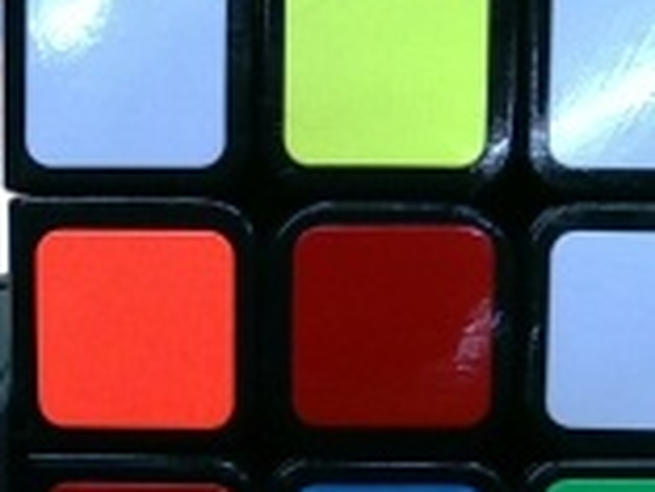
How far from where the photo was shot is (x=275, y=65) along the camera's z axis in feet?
0.236

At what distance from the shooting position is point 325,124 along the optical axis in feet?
0.237

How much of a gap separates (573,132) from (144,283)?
36 mm

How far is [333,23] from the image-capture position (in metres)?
0.072

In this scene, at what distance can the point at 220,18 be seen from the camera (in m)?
0.072

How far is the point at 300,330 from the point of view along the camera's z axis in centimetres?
7.3

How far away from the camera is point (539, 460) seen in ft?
0.243

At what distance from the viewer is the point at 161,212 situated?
2.82 inches

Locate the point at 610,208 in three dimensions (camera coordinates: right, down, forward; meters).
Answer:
(0.022, -0.003, 0.074)

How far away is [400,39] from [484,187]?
1.3 cm

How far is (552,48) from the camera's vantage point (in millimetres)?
73

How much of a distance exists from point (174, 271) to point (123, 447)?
0.015 metres

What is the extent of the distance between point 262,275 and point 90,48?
0.073 ft

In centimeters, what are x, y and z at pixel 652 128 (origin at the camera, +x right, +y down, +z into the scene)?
(2.5, -0.9, 7.4)

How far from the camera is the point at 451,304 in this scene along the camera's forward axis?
7.3 centimetres

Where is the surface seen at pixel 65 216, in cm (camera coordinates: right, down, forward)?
(-2.1, -0.2, 7.2)

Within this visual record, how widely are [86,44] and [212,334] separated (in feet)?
0.081
